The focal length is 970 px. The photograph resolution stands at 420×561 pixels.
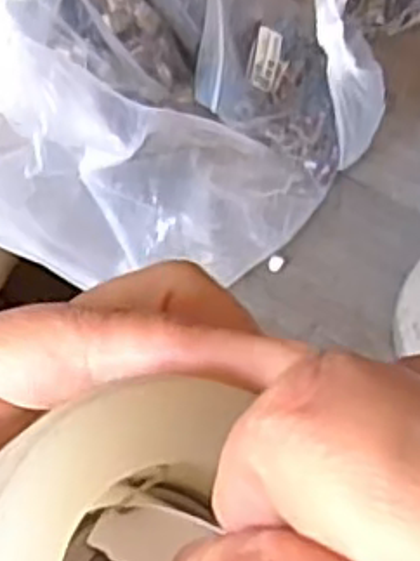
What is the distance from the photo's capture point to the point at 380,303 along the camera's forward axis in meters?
0.549

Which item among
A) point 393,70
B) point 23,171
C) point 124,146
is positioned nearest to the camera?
point 124,146

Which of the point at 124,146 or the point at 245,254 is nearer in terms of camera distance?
the point at 124,146

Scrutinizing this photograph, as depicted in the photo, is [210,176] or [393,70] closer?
[210,176]

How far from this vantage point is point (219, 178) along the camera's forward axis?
1.760 ft

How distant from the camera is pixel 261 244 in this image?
21.36 inches

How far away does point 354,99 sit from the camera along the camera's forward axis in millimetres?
529

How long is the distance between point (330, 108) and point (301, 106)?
17mm

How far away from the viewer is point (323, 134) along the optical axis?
1.775 feet

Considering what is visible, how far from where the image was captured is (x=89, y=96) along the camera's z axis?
0.444 metres

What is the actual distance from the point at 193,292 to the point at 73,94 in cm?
25.8

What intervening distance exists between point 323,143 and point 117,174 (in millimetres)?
122

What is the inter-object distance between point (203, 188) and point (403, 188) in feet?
0.389

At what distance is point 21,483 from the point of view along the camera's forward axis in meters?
0.141

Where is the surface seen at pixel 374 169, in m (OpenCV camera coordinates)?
(0.094, -0.065, 0.570)

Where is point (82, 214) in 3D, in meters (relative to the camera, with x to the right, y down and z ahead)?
(-0.071, -0.037, 0.539)

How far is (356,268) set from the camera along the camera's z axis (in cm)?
55.4

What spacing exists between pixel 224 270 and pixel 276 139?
7.7 cm

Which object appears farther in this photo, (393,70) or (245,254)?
(393,70)

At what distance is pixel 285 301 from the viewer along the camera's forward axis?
1.781 feet

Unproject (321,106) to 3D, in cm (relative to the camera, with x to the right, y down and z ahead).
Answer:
(6.1, -9.5, 53.4)

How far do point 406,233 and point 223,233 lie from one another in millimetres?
107

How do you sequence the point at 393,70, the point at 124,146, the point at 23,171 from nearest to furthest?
the point at 124,146 → the point at 23,171 → the point at 393,70
